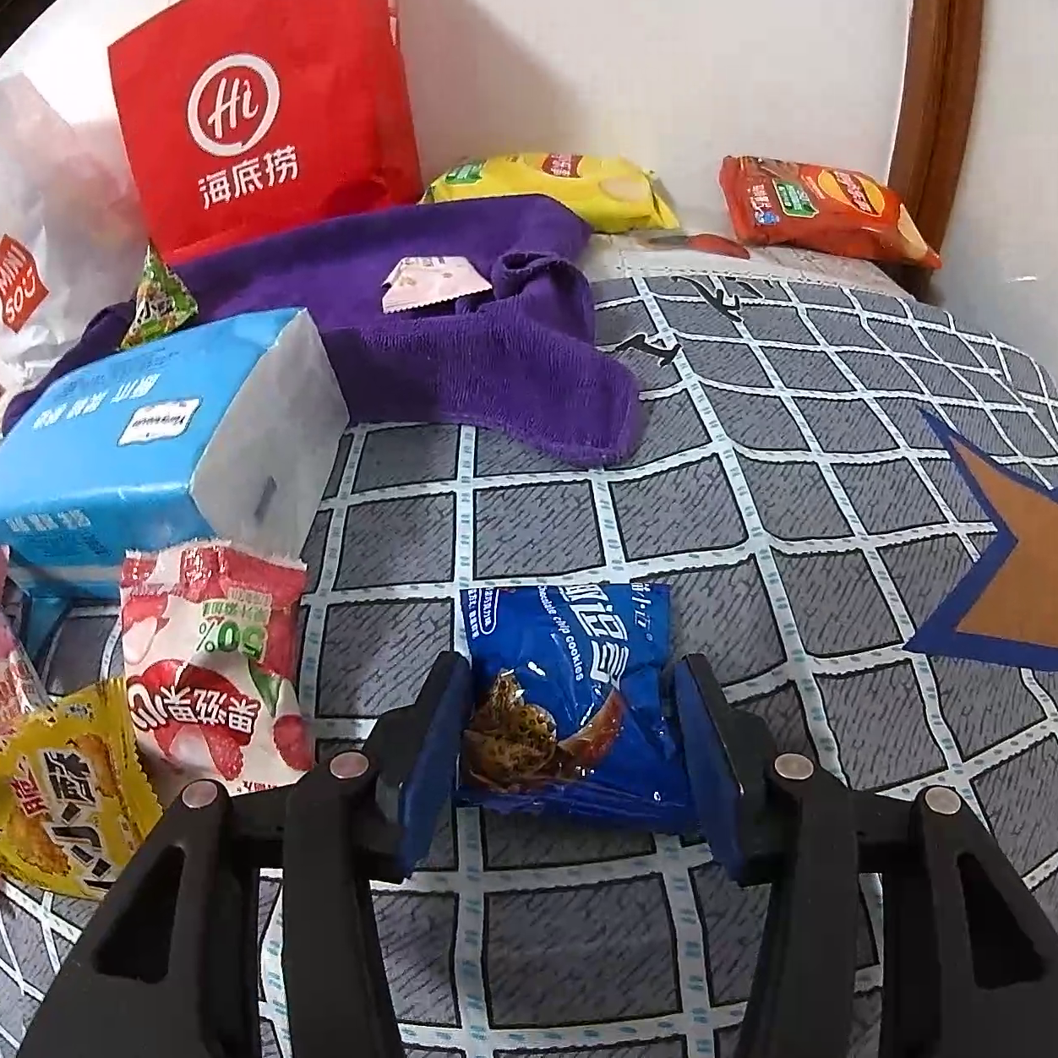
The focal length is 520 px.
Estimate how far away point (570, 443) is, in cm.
17.1
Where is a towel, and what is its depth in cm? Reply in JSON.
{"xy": [514, 362], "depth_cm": 16.7}
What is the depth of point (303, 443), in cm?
15.0
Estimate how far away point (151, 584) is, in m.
0.101
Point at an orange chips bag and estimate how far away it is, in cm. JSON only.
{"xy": [805, 205], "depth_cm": 32.1}
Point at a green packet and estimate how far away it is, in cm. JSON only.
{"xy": [166, 304], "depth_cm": 25.1}
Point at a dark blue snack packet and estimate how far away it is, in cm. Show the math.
Location: (570, 732)
Opposite edges: (476, 708), (662, 708)
Size in pixels = 662 − 476 = 186 px
Actual size ≈ 4.1 cm
Distance from the camera = focal length × actual size ÷ size in pixels = 520 × 4.1 ÷ 186 = 11.5 cm
